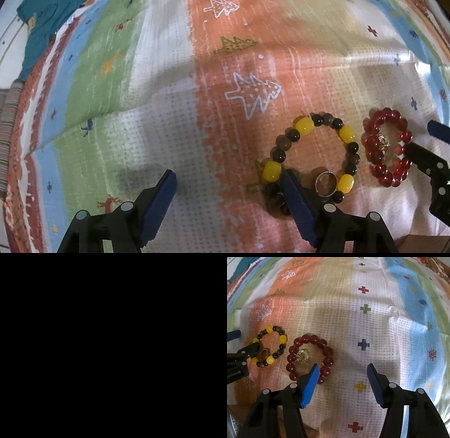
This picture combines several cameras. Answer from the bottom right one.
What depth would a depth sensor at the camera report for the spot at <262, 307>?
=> approx. 14.7 centimetres
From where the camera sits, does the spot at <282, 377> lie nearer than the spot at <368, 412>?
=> no
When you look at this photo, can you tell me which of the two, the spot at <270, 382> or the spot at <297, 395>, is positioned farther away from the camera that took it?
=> the spot at <270, 382>
